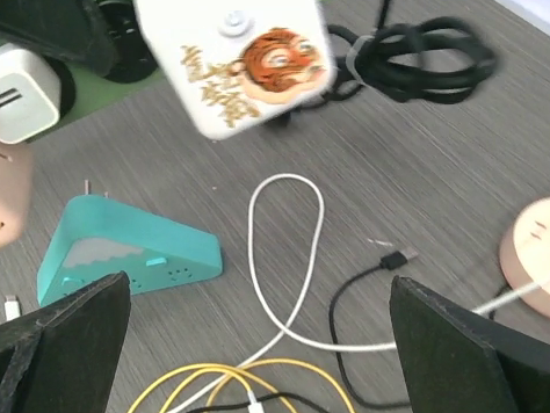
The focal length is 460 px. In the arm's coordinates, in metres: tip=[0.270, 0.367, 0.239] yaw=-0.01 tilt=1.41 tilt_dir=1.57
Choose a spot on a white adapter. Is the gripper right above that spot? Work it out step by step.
White adapter: pixel (12, 93)
Spot straight below the gripper: (276, 407)
Error right in the image ≈ -0.091 m
Error up in the image ≈ 0.069 m
Image right, in the arm's axes = (cos(yaw), sin(yaw)) = (cos(-0.01), sin(-0.01)) = (1.000, -0.010)
Image up, in the arm's axes = (-sin(yaw), cos(yaw)) = (0.010, 1.000)
Move = error right · image right + error up · image up = -0.091 · (1.000, -0.010) + 0.069 · (0.010, 1.000) = (-0.090, 0.070) m
Target = tip + move = (0.270, 0.367) + (-0.090, 0.070) = (0.180, 0.437) m
Length of the move = √((-0.090)² + 0.070²) = 0.114 m
Lined up (within 0.02 m)? 0.114 ≥ 0.02, so no
